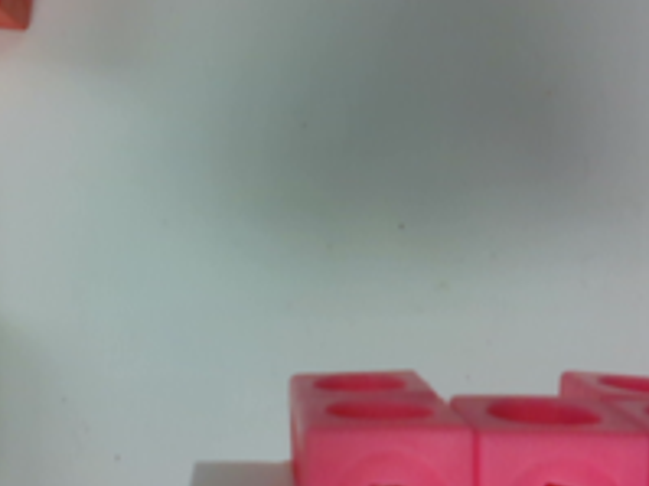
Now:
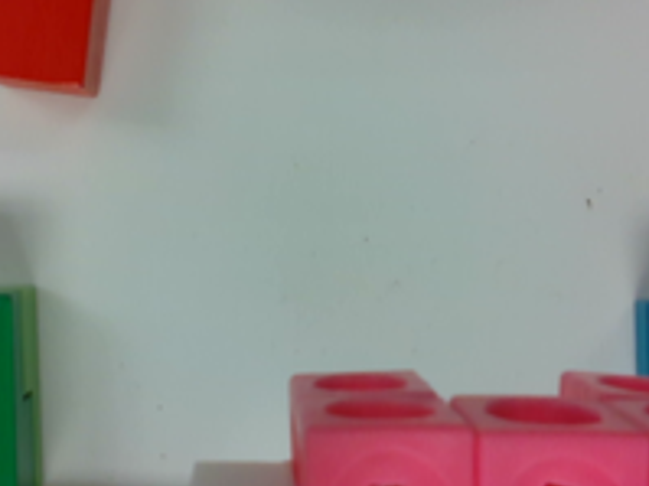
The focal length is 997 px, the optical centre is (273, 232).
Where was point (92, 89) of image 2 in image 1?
[19, 15]
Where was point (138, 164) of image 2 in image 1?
[85, 123]
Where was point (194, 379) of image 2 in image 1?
[163, 419]
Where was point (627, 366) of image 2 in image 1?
out of view
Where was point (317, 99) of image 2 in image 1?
[333, 32]
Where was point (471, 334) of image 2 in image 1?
[544, 355]
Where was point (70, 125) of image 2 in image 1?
out of view
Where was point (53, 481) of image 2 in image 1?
out of view
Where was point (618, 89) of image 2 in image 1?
out of view
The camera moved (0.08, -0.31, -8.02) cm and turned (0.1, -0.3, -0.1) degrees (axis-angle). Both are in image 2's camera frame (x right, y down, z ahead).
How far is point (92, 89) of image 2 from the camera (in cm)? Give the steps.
In image 1: (19, 15)
Lens distortion: small
Without the rotation = (19, 15) rotated by (-0.1, 0.3, 0.1) degrees = (25, 17)
Parallax in y = 17 − 89 = -72 px
Pixels from centre = 17 − 232 = -215 px
Depth = (focal length × move down − pixels from centre × move ahead) ÷ parallax = (997 × (-0.31) − (-215) × (-8.02)) ÷ (-72) = (-309.07 − 1724.3) ÷ (-72) = -2033.37 ÷ (-72) = 28.2 cm
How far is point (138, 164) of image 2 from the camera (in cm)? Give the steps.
In image 1: (85, 123)
Lens distortion: small
Without the rotation = (85, 123) rotated by (-0.1, 0.3, 0.1) degrees = (91, 125)
Parallax in x = 91 − 138 = -47 px
Pixels from centre = 91 − 273 = -182 px
Depth = (focal length × move right − pixels from centre × move ahead) ÷ parallax = (997 × 0.08 − (-182) × (-8.02)) ÷ (-47) = (79.76 − 1459.64) ÷ (-47) = -1379.88 ÷ (-47) = 29.4 cm
